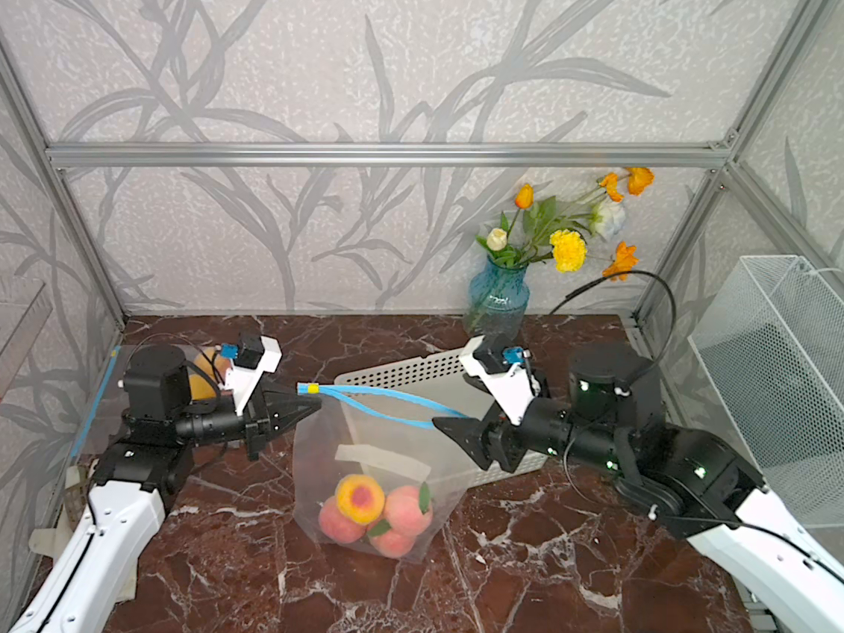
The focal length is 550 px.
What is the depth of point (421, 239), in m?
1.138
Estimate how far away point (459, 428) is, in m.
0.576
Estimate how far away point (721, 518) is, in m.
0.427
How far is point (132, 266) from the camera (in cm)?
116.9
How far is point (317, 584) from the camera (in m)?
0.862
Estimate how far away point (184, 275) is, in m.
1.191
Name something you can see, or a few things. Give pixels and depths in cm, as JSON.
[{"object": "blue glass vase", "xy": [496, 301], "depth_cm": 110.2}, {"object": "orange yellow artificial flowers", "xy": [557, 234], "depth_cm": 94.6}]
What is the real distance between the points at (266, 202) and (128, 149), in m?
0.255
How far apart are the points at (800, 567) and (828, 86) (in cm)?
75.1
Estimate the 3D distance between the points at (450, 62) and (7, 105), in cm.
70.4
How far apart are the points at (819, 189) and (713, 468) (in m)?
0.634
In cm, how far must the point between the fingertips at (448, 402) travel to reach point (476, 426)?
9.0
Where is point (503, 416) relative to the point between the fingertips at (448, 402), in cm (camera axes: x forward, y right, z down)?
-9.3, 3.9, 0.7
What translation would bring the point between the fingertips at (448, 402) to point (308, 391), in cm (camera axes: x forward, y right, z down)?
2.8, -16.8, -1.2
